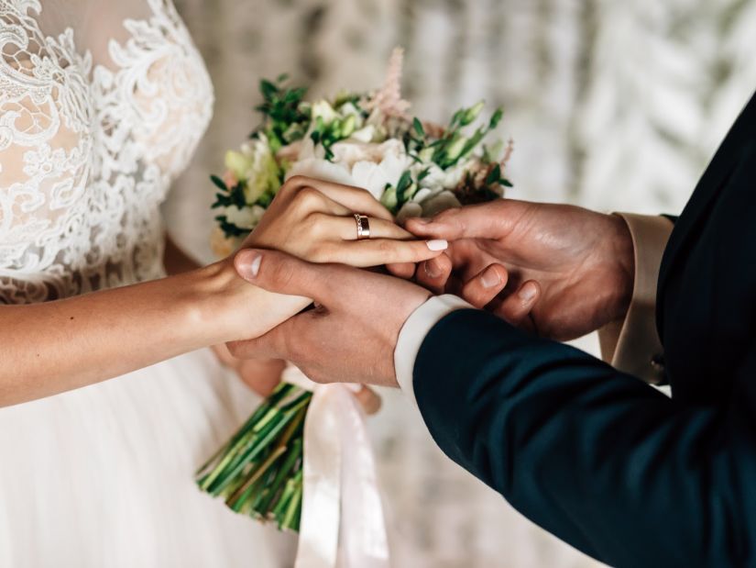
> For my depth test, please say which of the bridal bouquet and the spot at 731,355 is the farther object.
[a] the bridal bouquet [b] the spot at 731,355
[a]
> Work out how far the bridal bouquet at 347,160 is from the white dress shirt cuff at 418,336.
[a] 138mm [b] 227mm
[a]
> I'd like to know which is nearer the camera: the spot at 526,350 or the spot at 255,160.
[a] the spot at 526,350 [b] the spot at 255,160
[a]
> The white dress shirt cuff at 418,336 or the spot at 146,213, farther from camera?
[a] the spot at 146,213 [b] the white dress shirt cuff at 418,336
[a]
